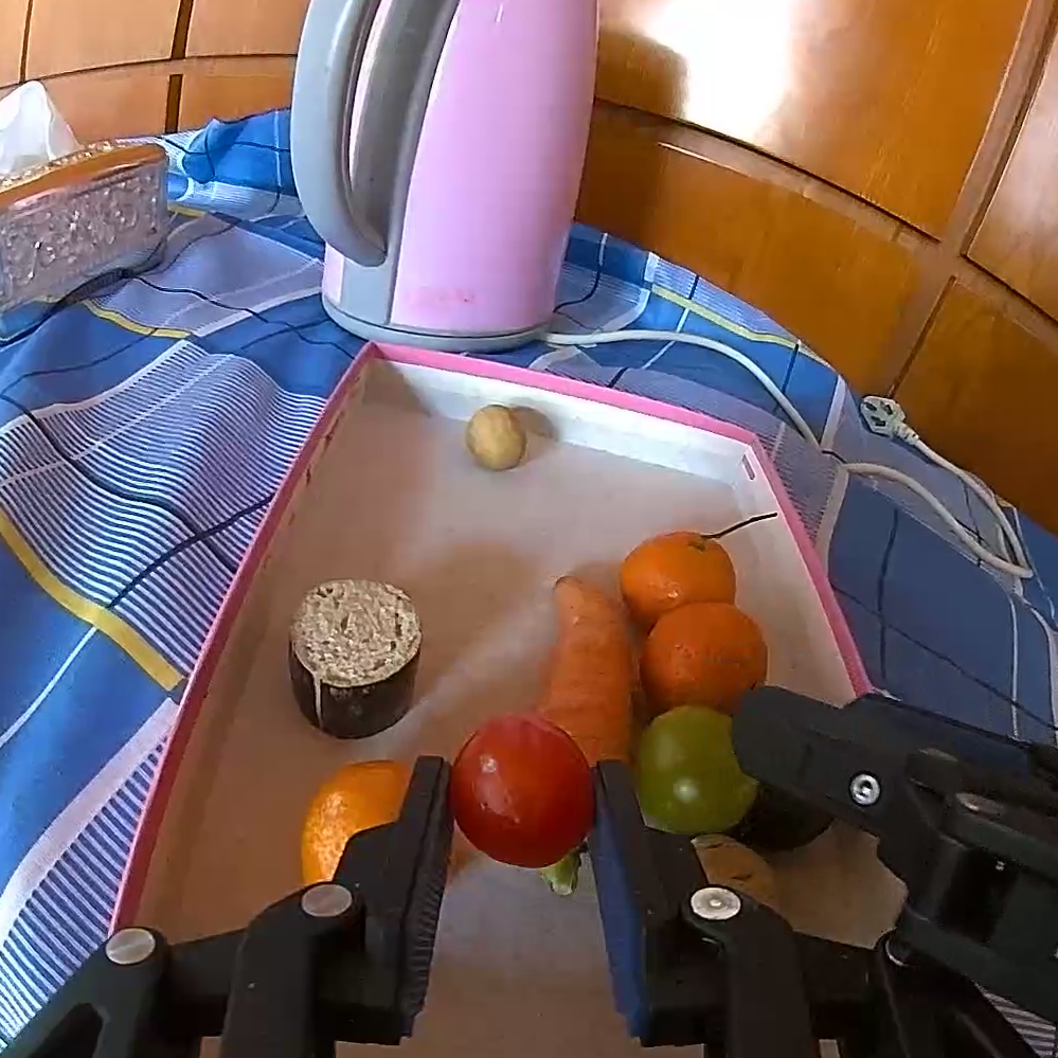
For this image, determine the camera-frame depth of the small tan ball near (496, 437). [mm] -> About 248 millimetres from the camera.
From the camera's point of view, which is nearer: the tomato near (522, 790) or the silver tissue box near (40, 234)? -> The tomato is in front.
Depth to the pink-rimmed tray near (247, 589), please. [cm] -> Close to 16.0 centimetres.
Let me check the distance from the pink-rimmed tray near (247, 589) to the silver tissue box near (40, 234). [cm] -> ~32.1 centimetres
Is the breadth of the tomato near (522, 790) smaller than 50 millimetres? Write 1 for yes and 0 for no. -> 1
